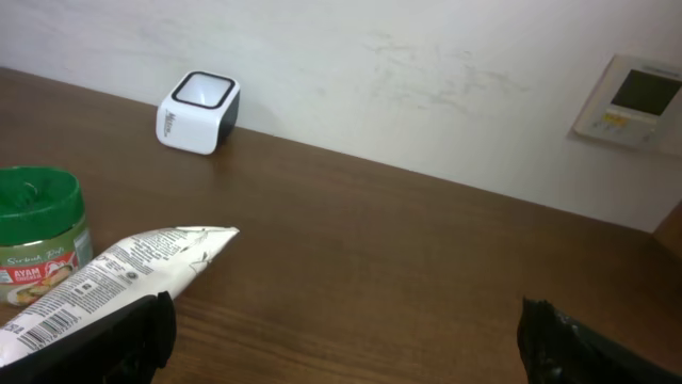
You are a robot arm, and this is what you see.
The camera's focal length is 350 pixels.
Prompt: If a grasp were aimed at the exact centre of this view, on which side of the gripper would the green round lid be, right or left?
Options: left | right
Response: left

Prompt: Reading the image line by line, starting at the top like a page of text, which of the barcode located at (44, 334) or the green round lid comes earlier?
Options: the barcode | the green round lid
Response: the green round lid

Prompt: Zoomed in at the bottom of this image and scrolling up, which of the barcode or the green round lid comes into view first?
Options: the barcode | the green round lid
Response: the barcode

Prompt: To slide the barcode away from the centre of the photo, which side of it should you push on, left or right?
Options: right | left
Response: right

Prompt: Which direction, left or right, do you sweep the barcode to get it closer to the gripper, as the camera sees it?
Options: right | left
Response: right

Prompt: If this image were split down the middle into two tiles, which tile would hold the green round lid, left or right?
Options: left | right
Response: left

